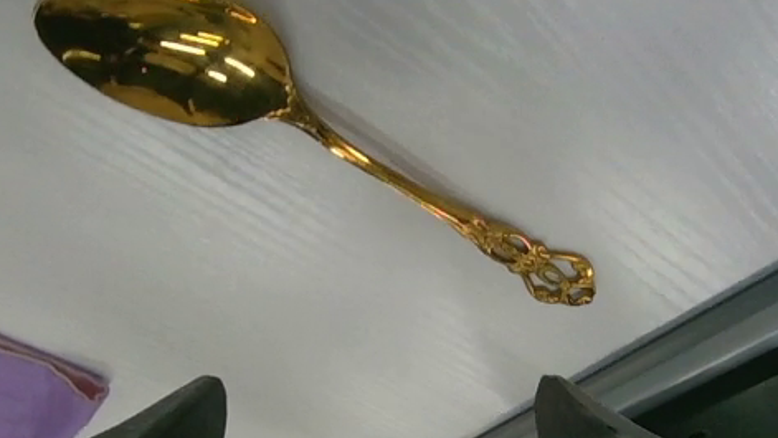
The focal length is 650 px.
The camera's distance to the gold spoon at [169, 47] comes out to 5.2 inches.
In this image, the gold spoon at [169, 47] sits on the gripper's left.
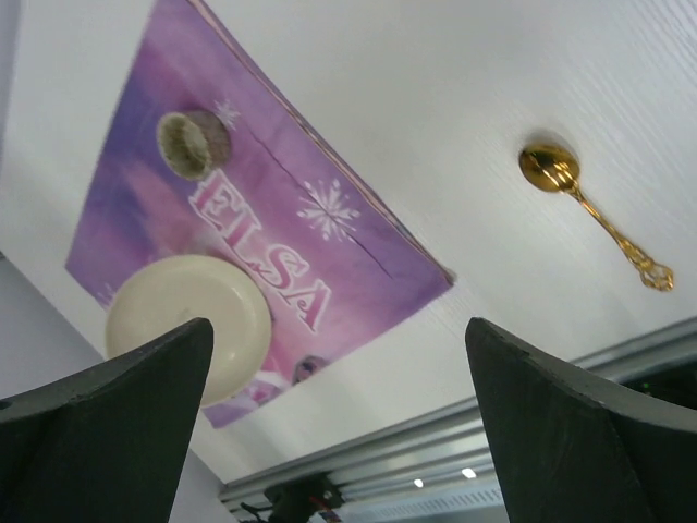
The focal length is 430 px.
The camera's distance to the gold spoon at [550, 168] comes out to 12.5 inches.
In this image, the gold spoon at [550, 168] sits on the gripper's right.
